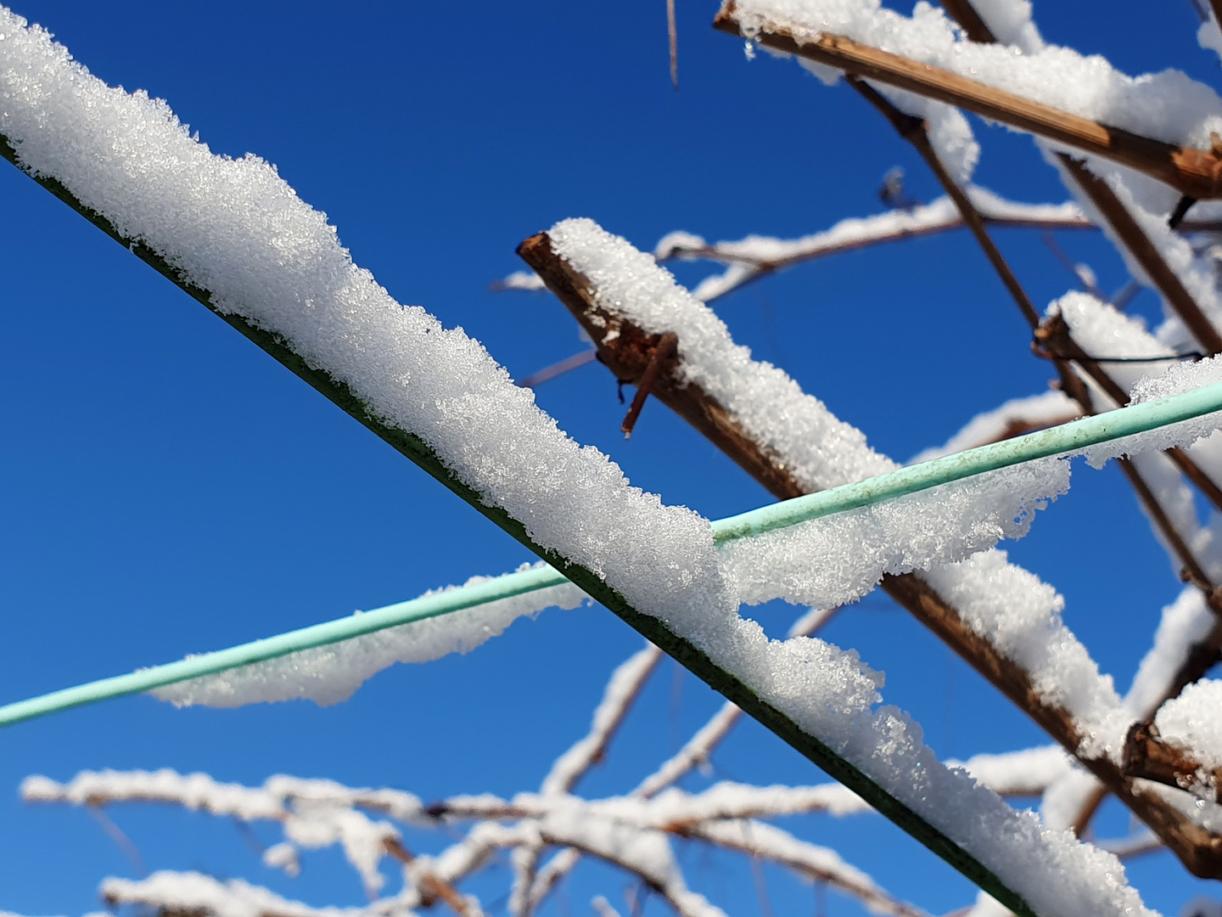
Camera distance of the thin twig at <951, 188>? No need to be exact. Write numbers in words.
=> eleven inches
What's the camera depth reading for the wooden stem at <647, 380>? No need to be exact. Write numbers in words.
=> nine inches
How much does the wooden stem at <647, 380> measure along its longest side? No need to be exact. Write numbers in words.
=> one inch
